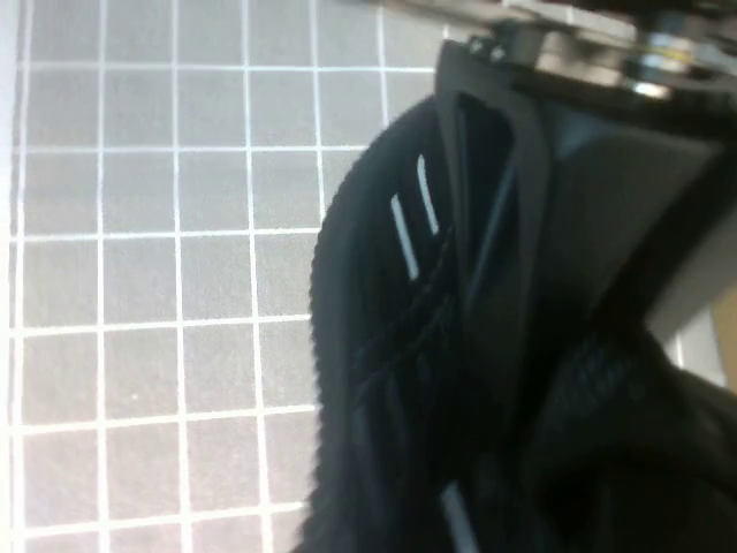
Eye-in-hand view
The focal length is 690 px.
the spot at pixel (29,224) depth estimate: 36.0 centimeters.
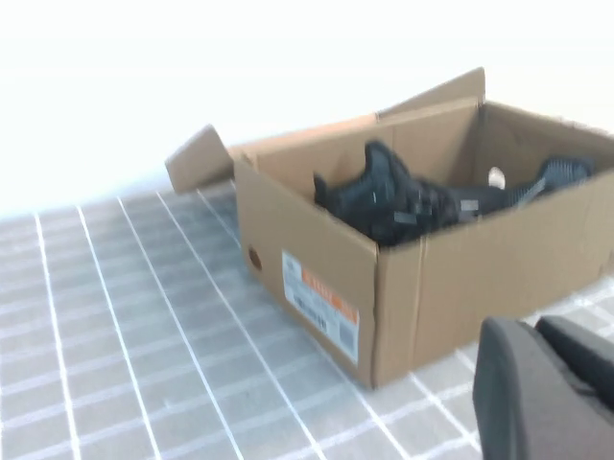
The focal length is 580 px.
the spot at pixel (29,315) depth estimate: 53.6 centimeters.
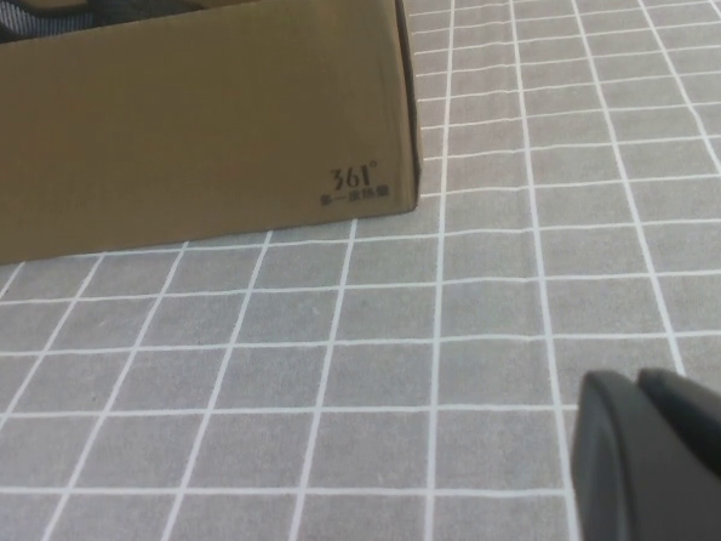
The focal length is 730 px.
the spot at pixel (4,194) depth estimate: 38.9 centimeters.
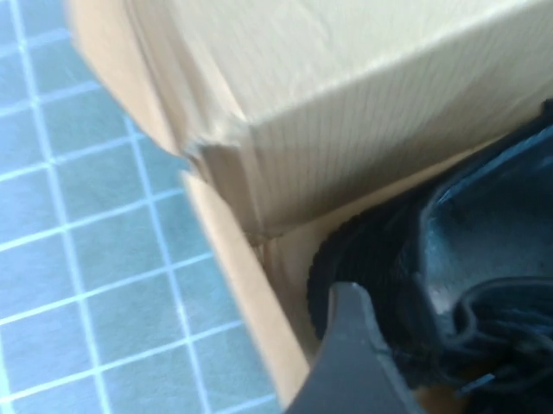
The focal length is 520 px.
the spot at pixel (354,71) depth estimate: 17.1 centimeters.
